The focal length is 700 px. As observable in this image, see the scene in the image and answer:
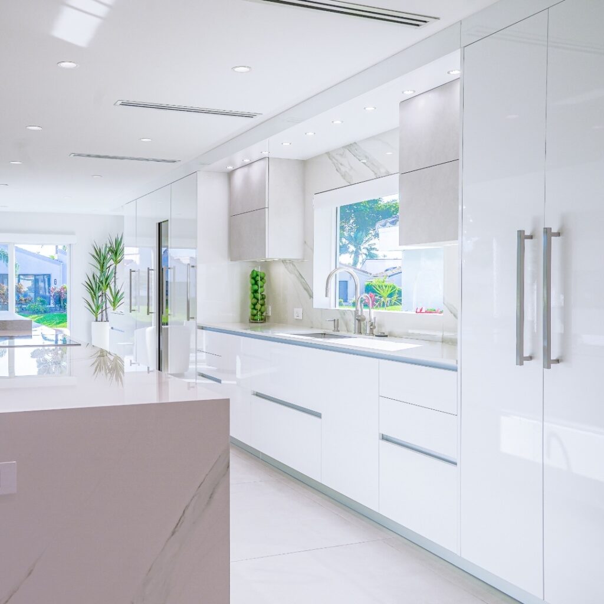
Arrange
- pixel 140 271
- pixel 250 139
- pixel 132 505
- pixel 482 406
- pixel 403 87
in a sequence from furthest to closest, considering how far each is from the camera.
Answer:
pixel 140 271
pixel 250 139
pixel 403 87
pixel 482 406
pixel 132 505

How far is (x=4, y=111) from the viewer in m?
4.37

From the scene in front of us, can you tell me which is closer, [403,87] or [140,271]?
[403,87]

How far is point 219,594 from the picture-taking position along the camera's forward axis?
67.5 inches

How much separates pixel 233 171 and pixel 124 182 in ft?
6.47

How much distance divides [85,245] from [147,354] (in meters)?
3.74

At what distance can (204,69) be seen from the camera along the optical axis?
3.51 metres

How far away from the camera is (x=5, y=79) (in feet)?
12.1

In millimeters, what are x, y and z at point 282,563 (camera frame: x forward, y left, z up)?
(3051, 83, -1137)

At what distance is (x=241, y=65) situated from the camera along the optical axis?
3441 millimetres

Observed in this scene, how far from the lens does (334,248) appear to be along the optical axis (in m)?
5.36

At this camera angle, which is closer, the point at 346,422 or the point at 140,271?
the point at 346,422

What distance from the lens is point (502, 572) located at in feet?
8.66

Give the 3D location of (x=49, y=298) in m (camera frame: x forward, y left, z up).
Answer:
(10.70, 3.86, 0.05)

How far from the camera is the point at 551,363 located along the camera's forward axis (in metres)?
2.37

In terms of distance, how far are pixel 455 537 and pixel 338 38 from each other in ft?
7.16

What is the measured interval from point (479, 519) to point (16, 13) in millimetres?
2715

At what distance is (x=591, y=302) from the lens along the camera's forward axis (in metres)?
2.23

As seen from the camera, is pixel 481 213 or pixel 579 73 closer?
pixel 579 73

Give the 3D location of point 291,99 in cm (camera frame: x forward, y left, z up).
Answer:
(409, 6, 118)

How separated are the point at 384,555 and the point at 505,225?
61.4 inches

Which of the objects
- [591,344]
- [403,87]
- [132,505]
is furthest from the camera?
[403,87]

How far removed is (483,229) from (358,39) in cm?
103
